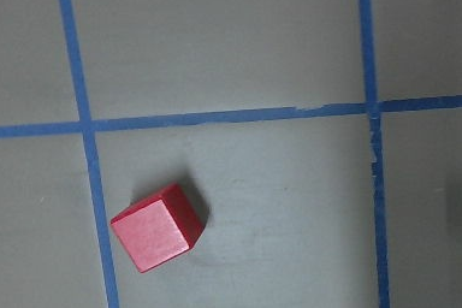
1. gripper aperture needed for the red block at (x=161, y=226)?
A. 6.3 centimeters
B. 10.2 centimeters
A
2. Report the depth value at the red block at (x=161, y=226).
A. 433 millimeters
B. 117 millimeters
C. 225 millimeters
A
